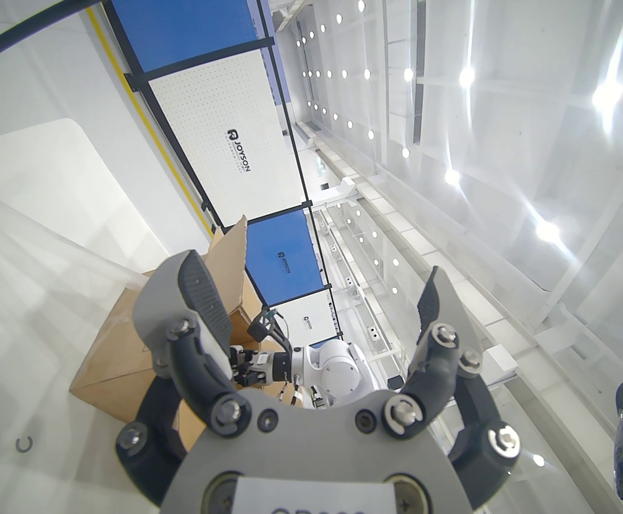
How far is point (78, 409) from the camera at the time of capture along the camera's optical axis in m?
0.28

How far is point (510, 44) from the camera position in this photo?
3.01 meters

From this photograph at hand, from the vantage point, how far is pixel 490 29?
3.16 metres

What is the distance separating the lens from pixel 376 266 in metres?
7.58

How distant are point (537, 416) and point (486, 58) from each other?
665.9cm

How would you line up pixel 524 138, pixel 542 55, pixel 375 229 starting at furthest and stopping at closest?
pixel 375 229, pixel 524 138, pixel 542 55

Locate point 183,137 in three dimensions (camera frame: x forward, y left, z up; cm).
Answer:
(203.9, 121.7, 107.7)

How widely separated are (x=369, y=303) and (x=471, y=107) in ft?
17.17

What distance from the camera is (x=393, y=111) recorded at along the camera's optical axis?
5802mm

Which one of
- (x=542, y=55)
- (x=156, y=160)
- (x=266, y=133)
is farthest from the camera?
(x=542, y=55)

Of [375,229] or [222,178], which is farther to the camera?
[375,229]

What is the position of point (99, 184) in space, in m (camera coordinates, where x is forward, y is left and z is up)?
(0.434, 0.430, 0.143)

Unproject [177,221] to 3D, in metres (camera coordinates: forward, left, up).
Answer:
(1.916, 1.179, 0.299)

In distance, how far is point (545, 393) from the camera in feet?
13.14

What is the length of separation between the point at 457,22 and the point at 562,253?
4.26 metres

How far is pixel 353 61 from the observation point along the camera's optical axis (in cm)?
629.7

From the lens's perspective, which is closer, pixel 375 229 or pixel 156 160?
pixel 156 160

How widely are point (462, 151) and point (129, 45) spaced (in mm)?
5328

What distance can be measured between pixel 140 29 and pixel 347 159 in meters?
7.16

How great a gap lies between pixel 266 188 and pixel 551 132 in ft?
13.42

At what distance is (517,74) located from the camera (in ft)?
10.28

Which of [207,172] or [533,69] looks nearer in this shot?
[207,172]

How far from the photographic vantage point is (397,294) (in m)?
7.03
